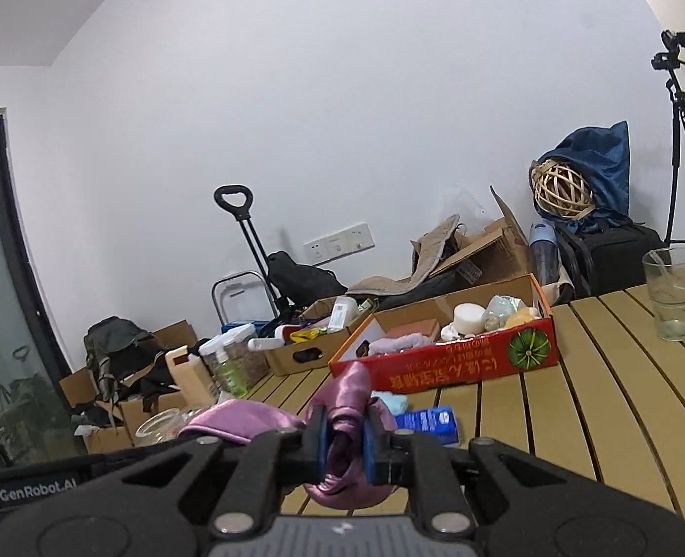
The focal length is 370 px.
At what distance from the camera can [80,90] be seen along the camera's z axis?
1.571 metres

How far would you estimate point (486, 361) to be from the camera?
44.3 centimetres

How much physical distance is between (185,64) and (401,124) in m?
1.014

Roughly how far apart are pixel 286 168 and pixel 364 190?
309 mm

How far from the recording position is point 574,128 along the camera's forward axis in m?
0.955

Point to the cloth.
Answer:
(343, 400)

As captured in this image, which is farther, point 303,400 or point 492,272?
point 492,272

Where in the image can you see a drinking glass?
(670, 295)

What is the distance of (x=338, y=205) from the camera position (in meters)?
1.294

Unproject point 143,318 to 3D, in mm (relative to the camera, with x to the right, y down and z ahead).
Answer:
(-1051, 182, 1747)

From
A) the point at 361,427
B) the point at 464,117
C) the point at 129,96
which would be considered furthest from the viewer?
the point at 129,96

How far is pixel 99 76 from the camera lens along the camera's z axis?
1.505 metres

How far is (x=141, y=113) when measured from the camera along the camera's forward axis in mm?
1471

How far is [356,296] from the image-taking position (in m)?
0.965

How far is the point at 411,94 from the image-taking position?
1.114 metres

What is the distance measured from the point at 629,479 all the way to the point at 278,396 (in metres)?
0.603

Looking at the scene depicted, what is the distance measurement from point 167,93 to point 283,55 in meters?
0.599

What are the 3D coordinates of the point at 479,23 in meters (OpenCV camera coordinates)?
(0.449, -0.884, 0.968)

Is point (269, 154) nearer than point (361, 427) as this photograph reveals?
No
